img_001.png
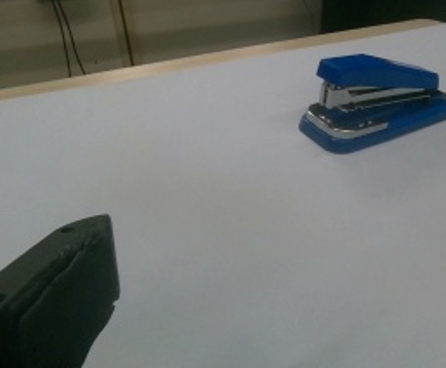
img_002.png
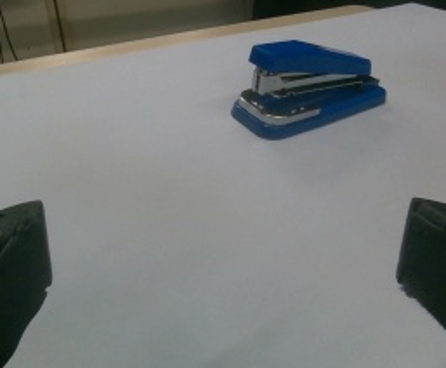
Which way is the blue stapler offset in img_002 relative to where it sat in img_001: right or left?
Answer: left
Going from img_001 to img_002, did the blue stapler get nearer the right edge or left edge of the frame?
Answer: left edge
